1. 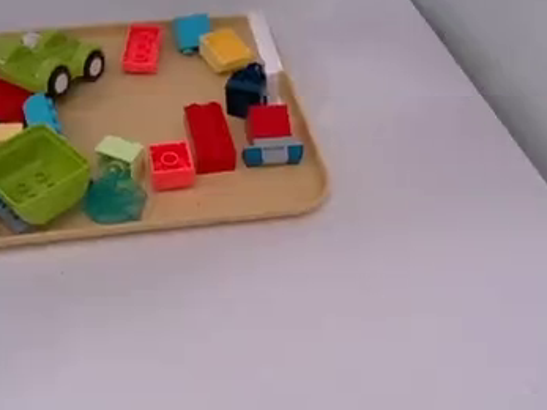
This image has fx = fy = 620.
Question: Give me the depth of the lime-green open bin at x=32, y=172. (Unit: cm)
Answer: 45.7 cm

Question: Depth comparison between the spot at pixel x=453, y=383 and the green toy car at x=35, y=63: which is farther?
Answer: the green toy car at x=35, y=63

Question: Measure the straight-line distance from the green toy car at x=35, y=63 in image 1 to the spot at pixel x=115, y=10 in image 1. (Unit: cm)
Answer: 16.8 cm

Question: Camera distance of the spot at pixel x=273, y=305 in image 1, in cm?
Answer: 42.6 cm

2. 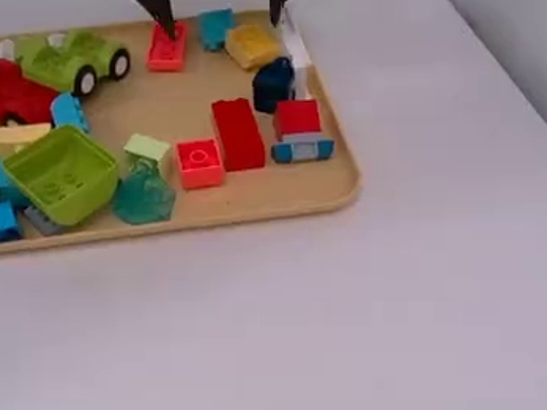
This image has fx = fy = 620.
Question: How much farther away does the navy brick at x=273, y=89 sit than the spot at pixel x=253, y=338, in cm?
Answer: 12.7 cm

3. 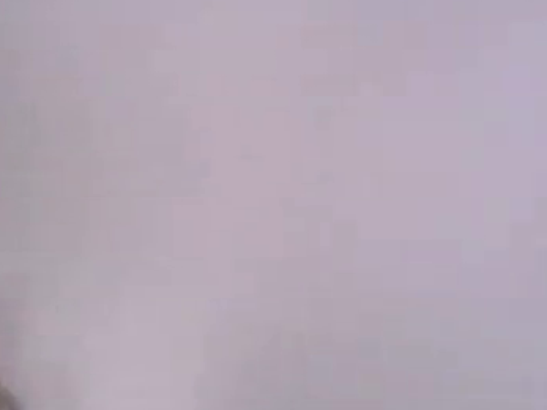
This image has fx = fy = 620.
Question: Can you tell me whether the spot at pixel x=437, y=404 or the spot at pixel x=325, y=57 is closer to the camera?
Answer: the spot at pixel x=437, y=404

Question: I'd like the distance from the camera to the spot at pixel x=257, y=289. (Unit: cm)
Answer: 28.3 cm

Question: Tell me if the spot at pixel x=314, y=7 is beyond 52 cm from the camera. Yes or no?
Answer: no

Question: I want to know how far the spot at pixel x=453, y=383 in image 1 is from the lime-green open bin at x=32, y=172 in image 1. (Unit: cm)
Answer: 33.4 cm

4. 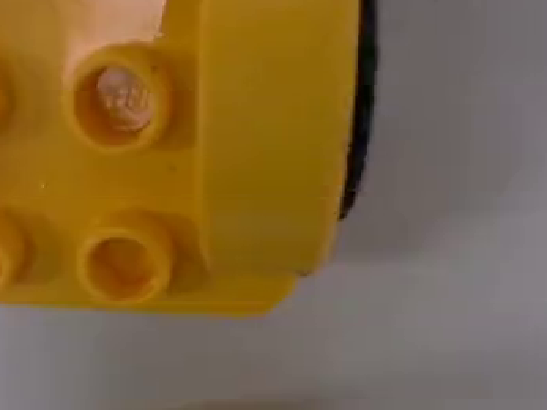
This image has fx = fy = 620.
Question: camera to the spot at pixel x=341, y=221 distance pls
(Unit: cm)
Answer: 8.2 cm

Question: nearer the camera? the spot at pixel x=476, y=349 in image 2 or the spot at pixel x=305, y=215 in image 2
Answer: the spot at pixel x=476, y=349 in image 2

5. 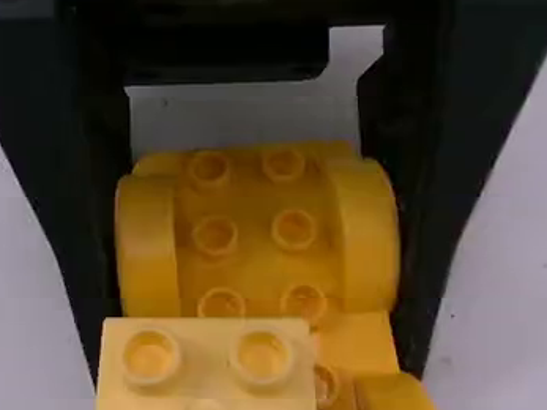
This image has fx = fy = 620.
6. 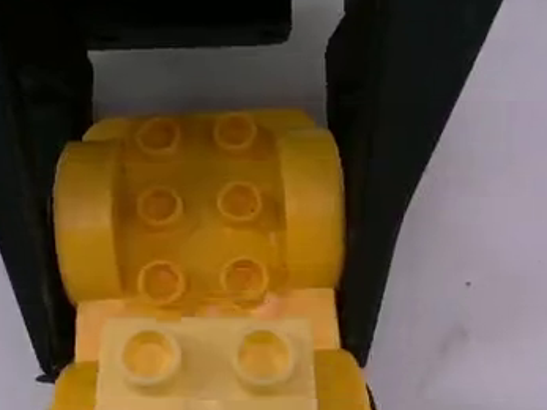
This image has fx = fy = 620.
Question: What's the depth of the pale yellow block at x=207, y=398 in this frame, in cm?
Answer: 8.7 cm

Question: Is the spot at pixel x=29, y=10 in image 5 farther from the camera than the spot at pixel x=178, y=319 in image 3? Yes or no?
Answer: no

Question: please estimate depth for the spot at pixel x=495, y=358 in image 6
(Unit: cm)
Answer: 14.0 cm

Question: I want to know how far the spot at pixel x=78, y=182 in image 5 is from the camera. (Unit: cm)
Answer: 10.6 cm

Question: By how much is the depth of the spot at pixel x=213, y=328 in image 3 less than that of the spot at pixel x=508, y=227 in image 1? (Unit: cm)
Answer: 22.4 cm

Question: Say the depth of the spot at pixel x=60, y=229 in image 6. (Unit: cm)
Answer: 11.0 cm

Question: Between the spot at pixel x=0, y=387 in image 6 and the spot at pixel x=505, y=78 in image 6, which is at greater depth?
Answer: the spot at pixel x=505, y=78 in image 6

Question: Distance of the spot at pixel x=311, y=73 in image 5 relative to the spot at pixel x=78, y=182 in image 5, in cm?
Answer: 6.7 cm

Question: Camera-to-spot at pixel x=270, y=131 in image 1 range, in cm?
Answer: 51.2 cm

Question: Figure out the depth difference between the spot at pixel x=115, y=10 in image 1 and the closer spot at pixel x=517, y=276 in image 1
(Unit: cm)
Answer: 19.3 cm

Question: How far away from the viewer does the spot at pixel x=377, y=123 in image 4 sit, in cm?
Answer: 7.8 cm

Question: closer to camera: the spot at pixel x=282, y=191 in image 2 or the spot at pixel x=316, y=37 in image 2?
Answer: the spot at pixel x=282, y=191 in image 2

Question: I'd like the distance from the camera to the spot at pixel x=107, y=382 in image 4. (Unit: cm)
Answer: 9.3 cm

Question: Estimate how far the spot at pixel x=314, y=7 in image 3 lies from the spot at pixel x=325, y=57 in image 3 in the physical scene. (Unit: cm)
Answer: 2.9 cm

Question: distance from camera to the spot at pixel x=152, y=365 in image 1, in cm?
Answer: 38.4 cm

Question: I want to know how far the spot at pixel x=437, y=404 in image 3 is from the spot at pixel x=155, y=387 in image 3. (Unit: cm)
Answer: 12.4 cm

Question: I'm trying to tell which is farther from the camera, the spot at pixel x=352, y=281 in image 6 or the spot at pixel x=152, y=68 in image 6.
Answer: the spot at pixel x=152, y=68 in image 6

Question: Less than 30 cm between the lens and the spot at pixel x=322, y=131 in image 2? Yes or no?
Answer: no

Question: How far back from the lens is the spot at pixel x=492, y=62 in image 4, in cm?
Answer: 7.5 cm

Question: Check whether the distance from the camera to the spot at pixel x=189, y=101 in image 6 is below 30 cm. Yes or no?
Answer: yes

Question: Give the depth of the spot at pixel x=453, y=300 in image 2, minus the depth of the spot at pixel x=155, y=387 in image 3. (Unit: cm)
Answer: 16.6 cm

